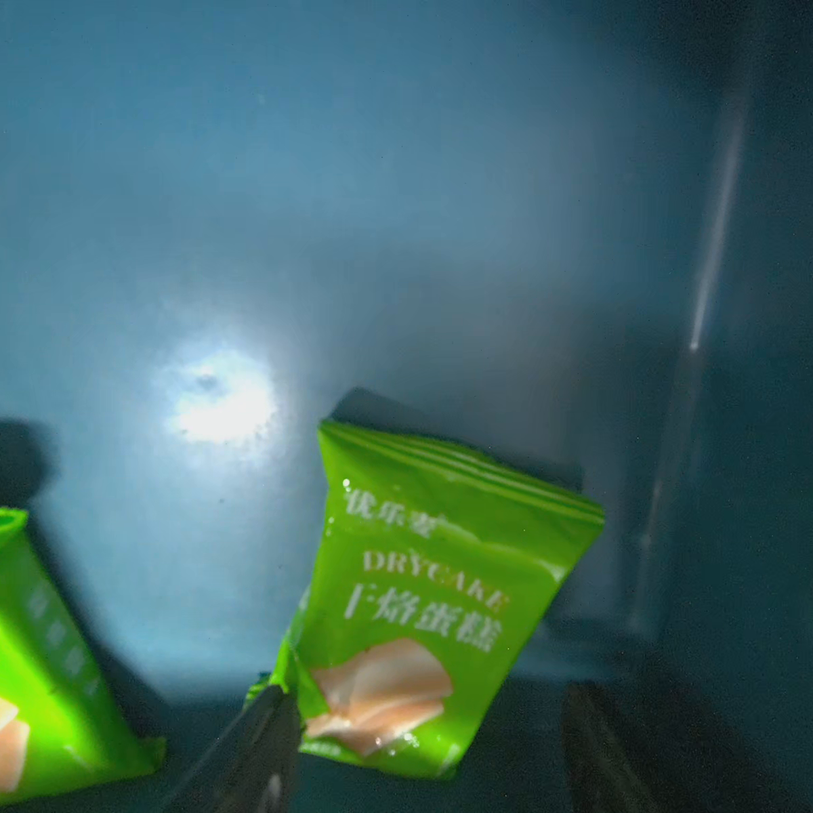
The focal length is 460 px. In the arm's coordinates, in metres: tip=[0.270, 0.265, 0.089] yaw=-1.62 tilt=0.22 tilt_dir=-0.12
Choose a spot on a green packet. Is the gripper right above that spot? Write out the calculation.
Green packet: pixel (452, 546)
Spot straight below the gripper: (456, 686)
Error right in the picture ≈ -0.001 m
Error up in the picture ≈ 0.030 m
Picture right, in the arm's axes = (cos(yaw), sin(yaw)) = (cos(-1.62), sin(-1.62)) = (-0.049, -0.999)
Picture up, in the arm's axes = (-sin(yaw), cos(yaw)) = (0.999, -0.049)
Move = error right × picture right + error up × picture up = -0.001 × (-0.049, -0.999) + 0.030 × (0.999, -0.049) = (0.030, 0.000) m
Goal = tip + move = (0.270, 0.265) + (0.030, 0.000) = (0.300, 0.265) m
Distance to move = √(0.030² + 0.000²) = 0.030 m
Lined up (within 0.02 m)? 0.030 ≥ 0.02, so no
